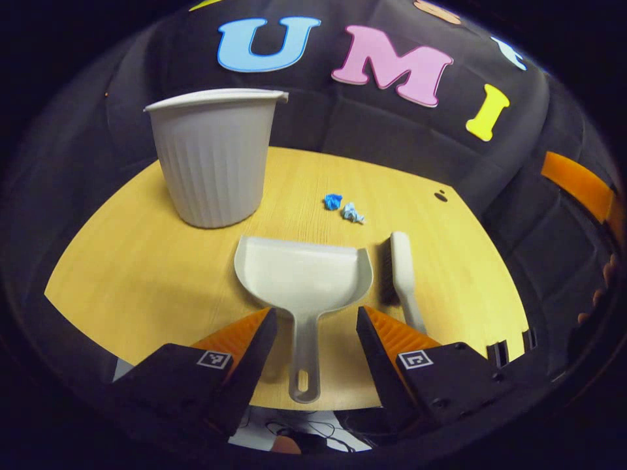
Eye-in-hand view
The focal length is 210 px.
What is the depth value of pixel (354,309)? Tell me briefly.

9.4 inches from the camera.

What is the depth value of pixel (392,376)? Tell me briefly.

2.6 inches from the camera.

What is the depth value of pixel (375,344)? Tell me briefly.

3.7 inches from the camera.

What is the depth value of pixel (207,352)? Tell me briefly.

2.8 inches from the camera.

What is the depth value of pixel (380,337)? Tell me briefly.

3.9 inches from the camera.

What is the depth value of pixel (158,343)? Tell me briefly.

6.2 inches from the camera.

